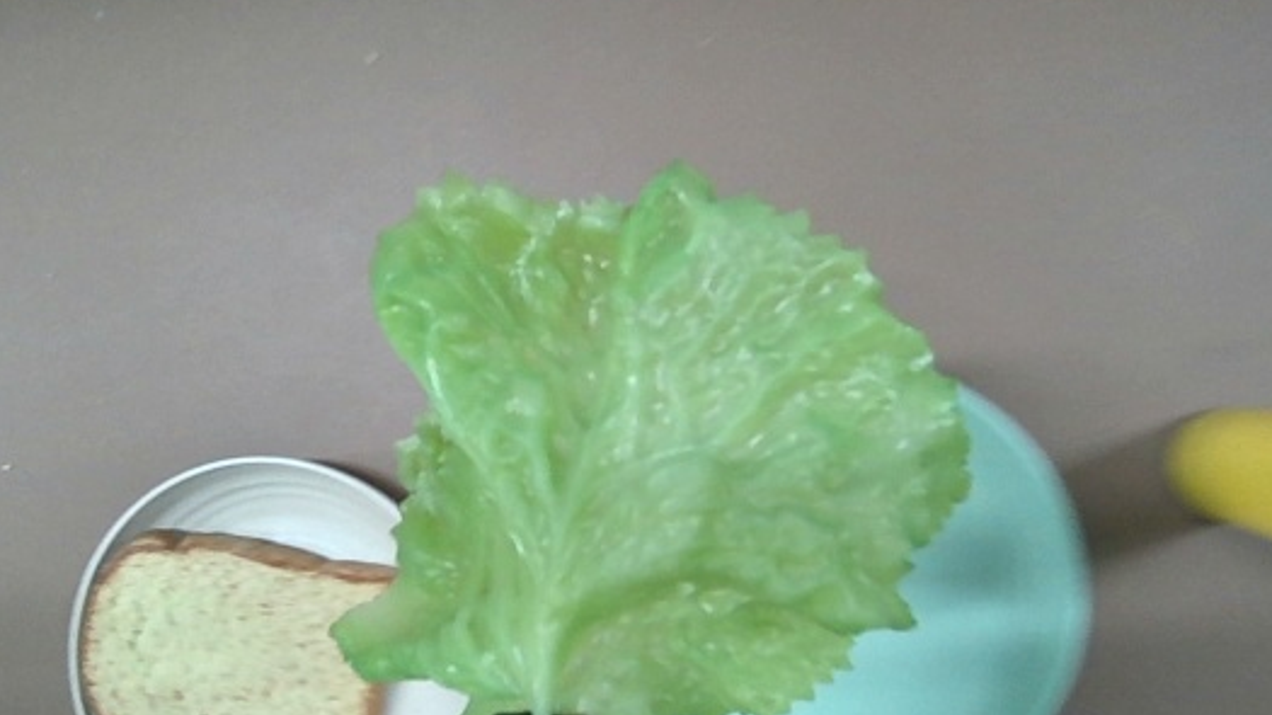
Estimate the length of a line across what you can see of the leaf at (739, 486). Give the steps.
Physical span ≈ 9.7 cm
Edges: (401, 452), (956, 508)
Span in the image = sqrt((956 - 401)^2 + (508 - 452)^2) = 558 px
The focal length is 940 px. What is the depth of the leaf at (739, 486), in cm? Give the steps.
Distance = focal length * physical span / span in the image = 940 * 9.7 / 558 = 16.3 cm
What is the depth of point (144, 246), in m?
0.450
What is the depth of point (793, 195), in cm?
41.1
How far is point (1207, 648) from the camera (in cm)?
39.8
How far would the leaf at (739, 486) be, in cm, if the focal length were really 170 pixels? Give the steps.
Distance = focal length * physical span / span in the image = 170 * 9.7 / 558 = 3.0 cm
